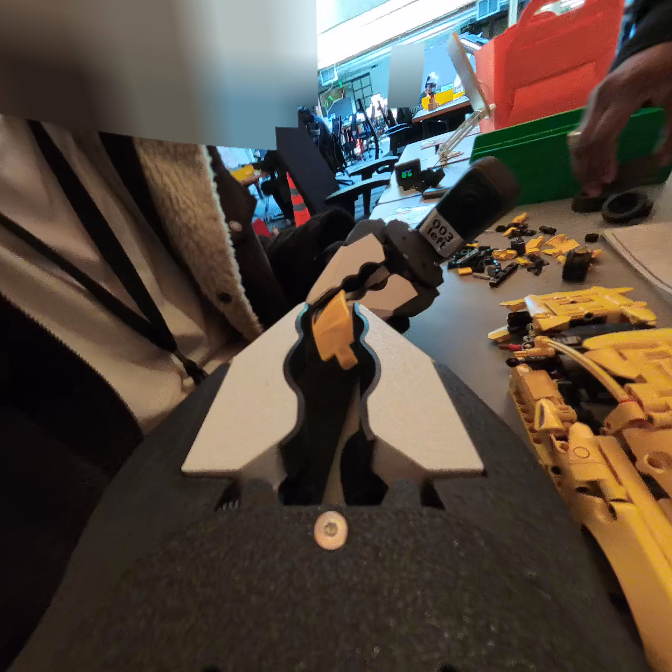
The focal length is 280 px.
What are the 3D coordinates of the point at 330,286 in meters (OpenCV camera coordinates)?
(-0.004, -0.032, 0.184)

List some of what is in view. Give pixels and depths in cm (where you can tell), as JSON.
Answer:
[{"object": "half-built yellow lego car", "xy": [600, 418]}, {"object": "green box", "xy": [538, 160], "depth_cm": 46.3}, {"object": "grey table", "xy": [458, 327], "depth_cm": 30.7}]

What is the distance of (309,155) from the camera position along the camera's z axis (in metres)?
1.240

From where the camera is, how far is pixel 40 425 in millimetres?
168

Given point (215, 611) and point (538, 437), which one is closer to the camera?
point (215, 611)

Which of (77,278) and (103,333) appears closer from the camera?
(77,278)

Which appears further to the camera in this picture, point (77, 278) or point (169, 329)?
point (169, 329)

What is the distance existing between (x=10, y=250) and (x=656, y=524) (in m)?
0.366

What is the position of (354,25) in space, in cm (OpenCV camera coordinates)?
(30.9, -512.7, 464.8)

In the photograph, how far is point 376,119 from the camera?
14.379 feet

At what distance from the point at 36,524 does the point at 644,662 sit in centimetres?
28.8

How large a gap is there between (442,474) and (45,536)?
0.741 feet

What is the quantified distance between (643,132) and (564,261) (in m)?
0.299

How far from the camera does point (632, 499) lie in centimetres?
12.0

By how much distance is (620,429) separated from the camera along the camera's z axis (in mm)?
138

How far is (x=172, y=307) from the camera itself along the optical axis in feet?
0.924

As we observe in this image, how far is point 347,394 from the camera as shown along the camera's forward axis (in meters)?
0.263

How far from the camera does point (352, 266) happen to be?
20.4 centimetres
